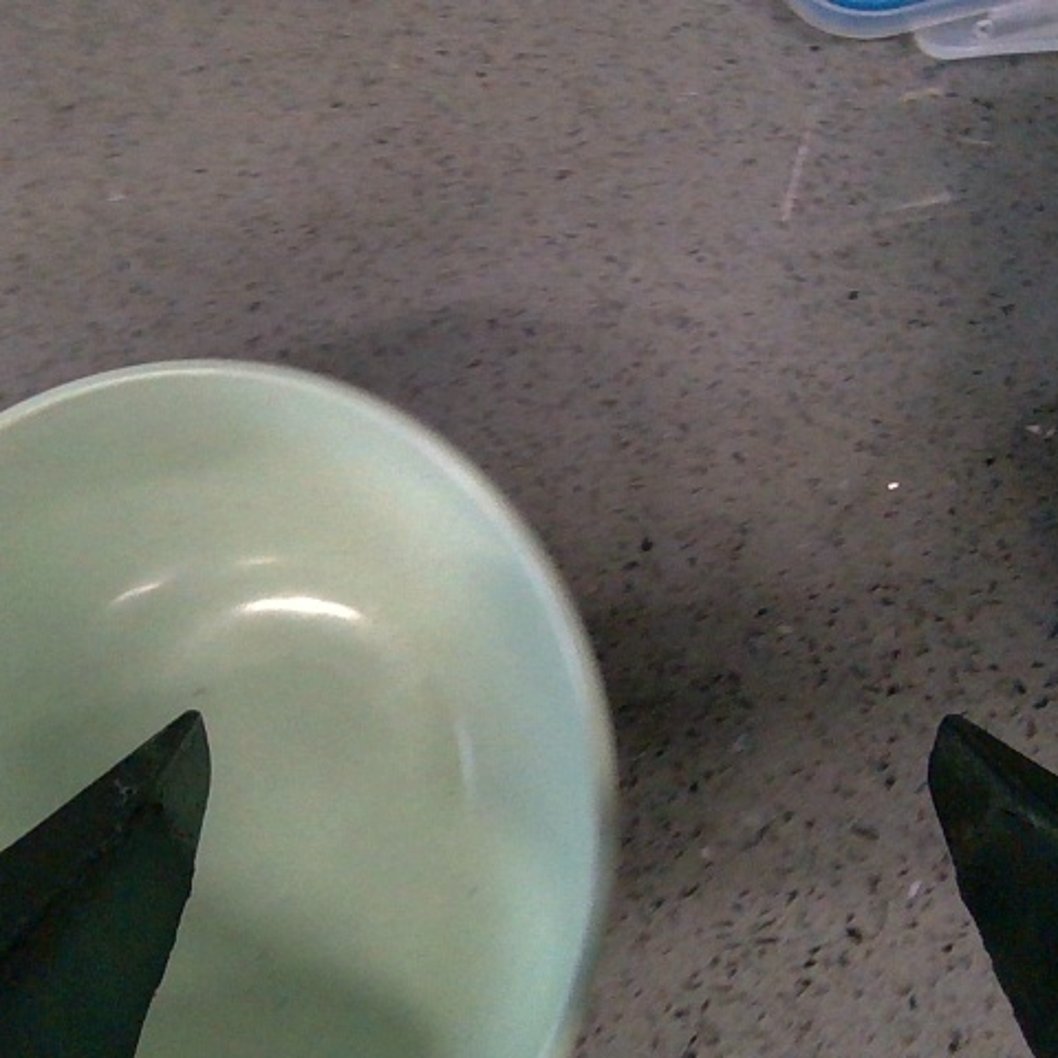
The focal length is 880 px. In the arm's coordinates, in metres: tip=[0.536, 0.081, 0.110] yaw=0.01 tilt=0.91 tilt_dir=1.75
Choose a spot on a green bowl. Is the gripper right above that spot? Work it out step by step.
Green bowl: at (234, 541)
Going straight down, the gripper lands at: (546, 736)
Offset right in the image ≈ -0.057 m
Offset up in the image ≈ 0.038 m
Image right, in the arm's axes = (cos(yaw), sin(yaw)) = (cos(0.01), sin(0.01)) = (1.000, 0.010)
Image up, in the arm's axes = (-sin(yaw), cos(yaw)) = (-0.010, 1.000)
Move = offset right × image right + offset up × image up = -0.057 × (1.000, 0.010) + 0.038 × (-0.010, 1.000) = (-0.057, 0.037) m
New position = tip + move = (0.536, 0.081) + (-0.057, 0.037) = (0.479, 0.118) m
Distance to move = √((-0.057)² + 0.037²) = 0.068 m
Lined up (within 0.02 m)? 0.068 ≥ 0.02, so no
